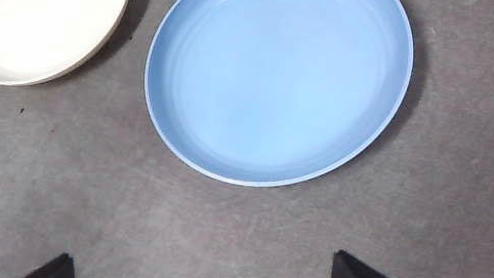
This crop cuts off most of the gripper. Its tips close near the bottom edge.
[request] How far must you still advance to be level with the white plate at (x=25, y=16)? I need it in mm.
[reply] 371
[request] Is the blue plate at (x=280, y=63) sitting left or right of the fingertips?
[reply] right
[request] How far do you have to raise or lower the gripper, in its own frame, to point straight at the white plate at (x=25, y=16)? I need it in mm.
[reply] 35 up
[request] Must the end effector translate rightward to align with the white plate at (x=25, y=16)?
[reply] No.
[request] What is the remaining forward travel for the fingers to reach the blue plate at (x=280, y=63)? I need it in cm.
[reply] 26.6
